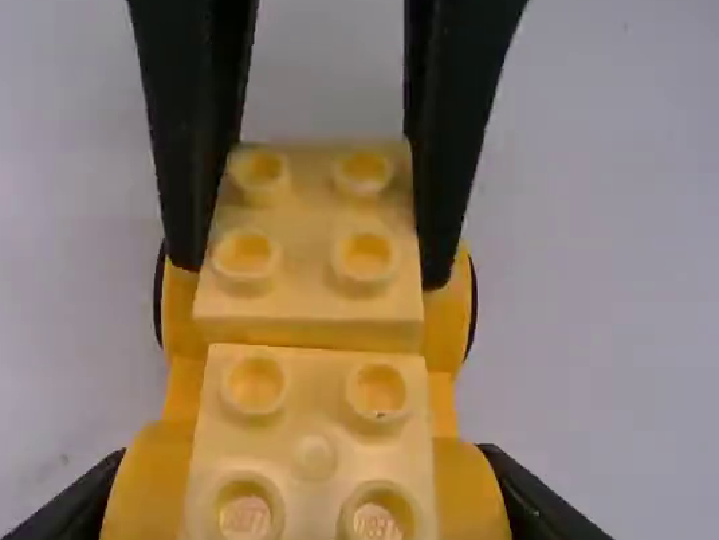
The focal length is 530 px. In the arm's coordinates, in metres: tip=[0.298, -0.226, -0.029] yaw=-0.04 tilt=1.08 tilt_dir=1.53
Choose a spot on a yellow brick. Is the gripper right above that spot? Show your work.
Yellow brick: pixel (311, 503)
Going straight down, the gripper lands at: (303, 476)
Gap right in the picture ≈ 0.000 m
Gap up in the picture ≈ -0.012 m
Picture right, in the arm's axes = (cos(yaw), sin(yaw)) = (cos(-0.04), sin(-0.04)) = (0.999, -0.040)
Picture up, in the arm's axes = (-sin(yaw), cos(yaw)) = (0.040, 0.999)
Move = gap right × picture right + gap up × picture up = 0.000 × (0.999, -0.040) + (-0.012) × (0.040, 0.999) = (0.000, -0.012) m
Target = tip + move = (0.298, -0.226) + (0.000, -0.012) = (0.298, -0.238) m
Length of the move = √(0.000² + (-0.012)²) = 0.012 m
Lined up (within 0.02 m)? 0.012 < 0.02, so yes
